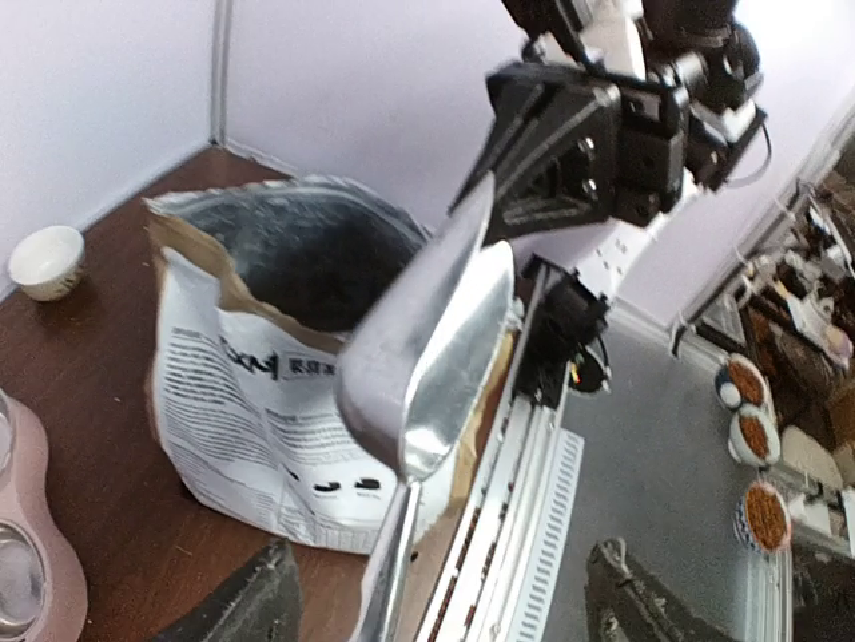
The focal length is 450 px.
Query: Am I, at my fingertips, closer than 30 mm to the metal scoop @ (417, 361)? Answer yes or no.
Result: No.
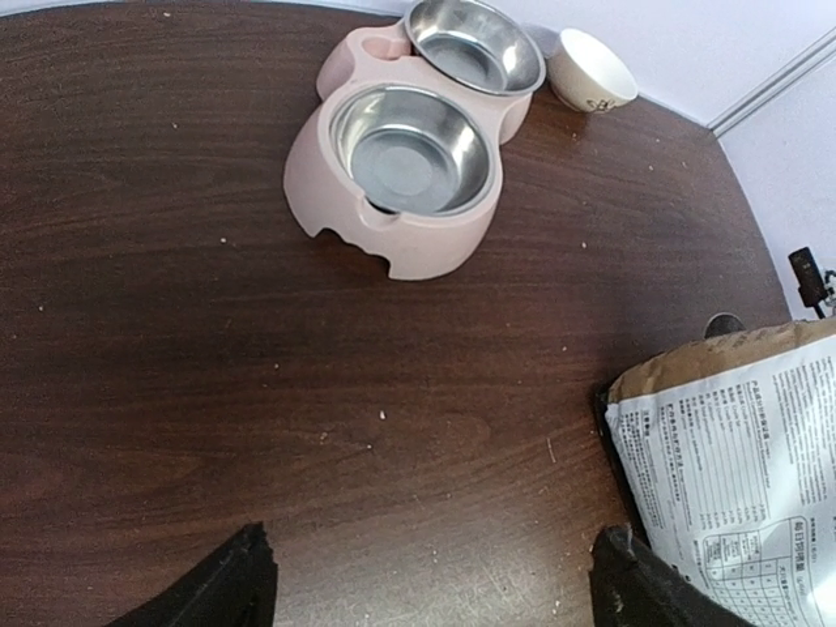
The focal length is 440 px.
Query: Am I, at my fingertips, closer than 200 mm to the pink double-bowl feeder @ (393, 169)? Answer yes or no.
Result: No.
